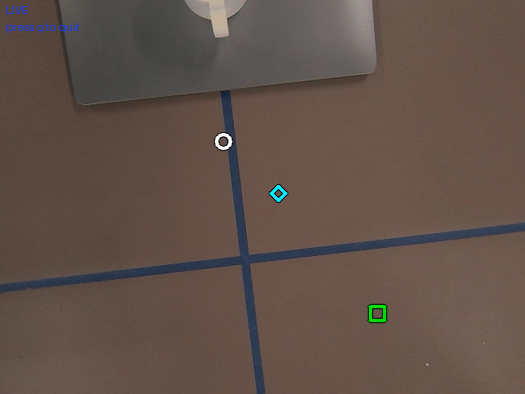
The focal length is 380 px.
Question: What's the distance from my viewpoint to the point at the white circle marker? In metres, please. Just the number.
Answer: 0.405

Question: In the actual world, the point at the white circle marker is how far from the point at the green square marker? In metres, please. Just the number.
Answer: 0.261

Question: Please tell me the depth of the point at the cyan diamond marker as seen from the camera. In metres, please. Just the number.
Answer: 0.414

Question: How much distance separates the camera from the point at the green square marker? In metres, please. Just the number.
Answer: 0.435

